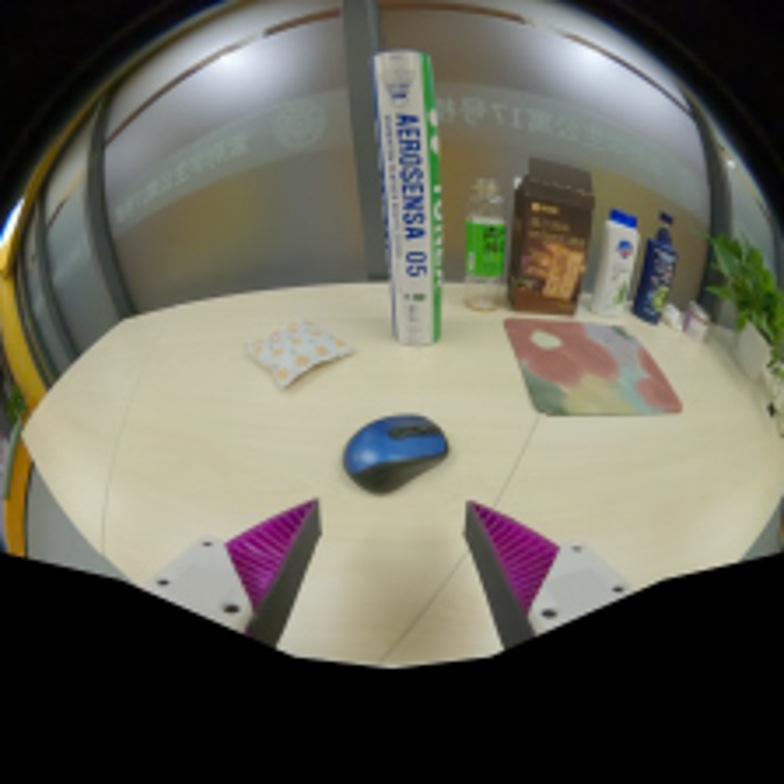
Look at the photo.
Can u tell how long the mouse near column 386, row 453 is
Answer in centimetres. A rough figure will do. Around 8 cm, longest side.
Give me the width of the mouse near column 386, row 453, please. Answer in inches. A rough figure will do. Close to 2 in.
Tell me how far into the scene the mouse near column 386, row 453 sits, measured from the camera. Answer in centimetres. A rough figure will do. It's 24 cm away.
